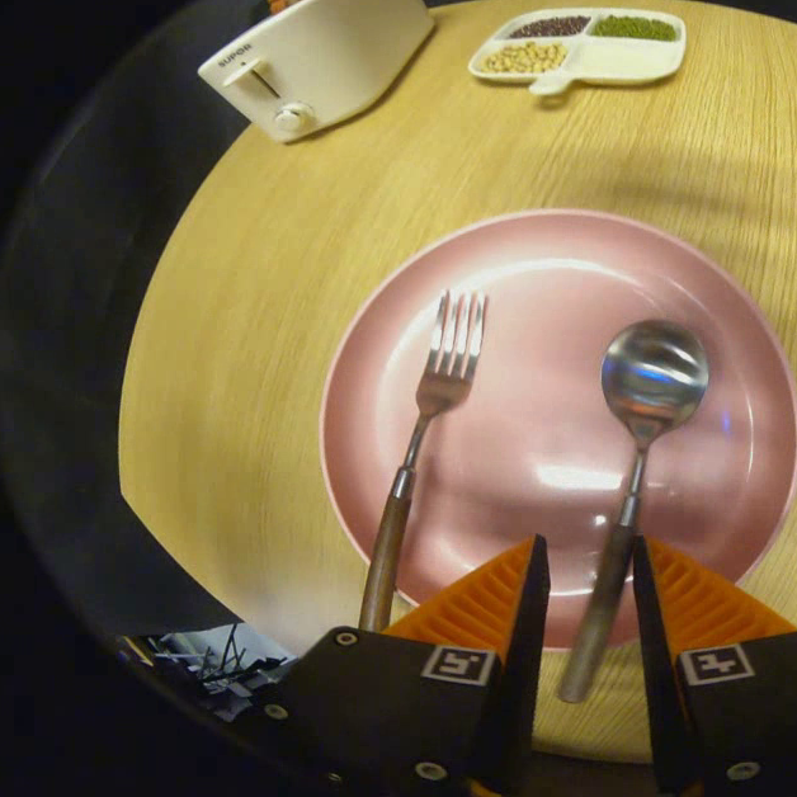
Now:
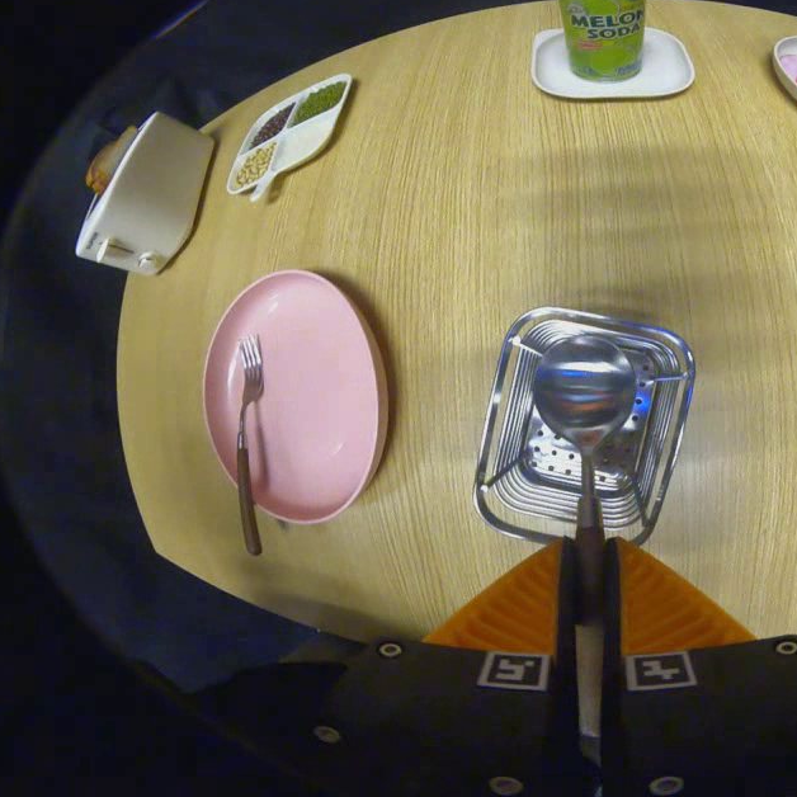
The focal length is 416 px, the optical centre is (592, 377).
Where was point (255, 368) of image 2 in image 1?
[462, 358]
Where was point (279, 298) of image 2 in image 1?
[575, 253]
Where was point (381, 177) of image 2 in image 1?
[761, 158]
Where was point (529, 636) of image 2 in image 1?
on the gripper
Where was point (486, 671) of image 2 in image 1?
on the gripper
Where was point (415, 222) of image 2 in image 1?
out of view
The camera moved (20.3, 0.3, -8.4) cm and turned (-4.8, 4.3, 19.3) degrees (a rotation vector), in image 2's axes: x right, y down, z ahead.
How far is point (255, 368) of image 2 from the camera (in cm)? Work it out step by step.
Match in image 1: (462, 358)
Lens distortion: too large to triangulate
Estimated depth ~ 26.2 cm
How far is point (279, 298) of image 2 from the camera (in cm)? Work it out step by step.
Match in image 1: (575, 253)
Lens distortion: too large to triangulate
Estimated depth ~ 25.7 cm
